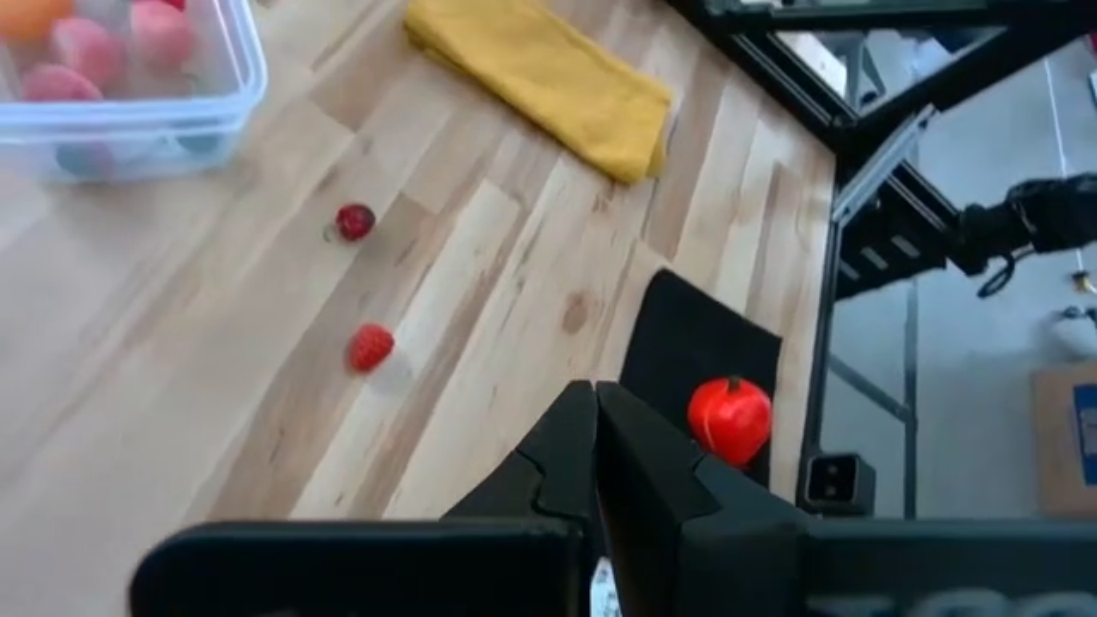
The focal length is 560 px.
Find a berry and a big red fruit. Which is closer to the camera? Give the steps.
Berry: pixel (371, 341), depth ≈ 31.8 cm
Big red fruit: pixel (729, 403), depth ≈ 40.3 cm
Depths: 31.8 < 40.3
Closer to the camera: berry
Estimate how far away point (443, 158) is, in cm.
40.3
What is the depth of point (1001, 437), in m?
2.49
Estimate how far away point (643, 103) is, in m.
0.52
